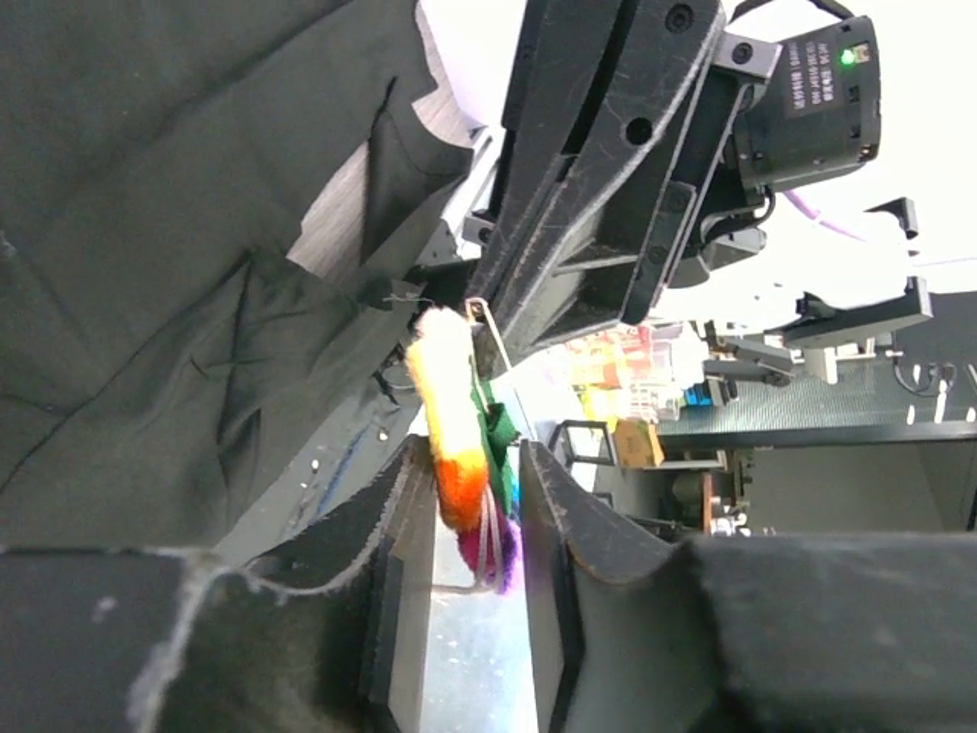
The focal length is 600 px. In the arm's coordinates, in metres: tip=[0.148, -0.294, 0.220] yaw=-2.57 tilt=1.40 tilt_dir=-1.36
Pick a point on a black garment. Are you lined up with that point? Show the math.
Black garment: at (174, 133)
Spot straight below the gripper: (476, 443)
Error right in the picture ≈ 0.035 m (measured parallel to the ground, though from here the point appears left of the landing spot)
Error up in the picture ≈ 0.186 m
Picture right, in the arm's axes = (cos(yaw), sin(yaw)) = (cos(-2.57), sin(-2.57)) = (-0.841, -0.541)
Picture up, in the arm's axes = (-sin(yaw), cos(yaw)) = (0.541, -0.841)
Move = error right × picture right + error up × picture up = 0.035 × (-0.841, -0.541) + 0.186 × (0.541, -0.841) = (0.071, -0.175) m
Target = tip + move = (0.148, -0.294) + (0.071, -0.175) = (0.219, -0.469) m
Length of the move = √(0.071² + (-0.175)²) = 0.189 m
Lined up (within 0.02 m)? 0.189 ≥ 0.02, so no
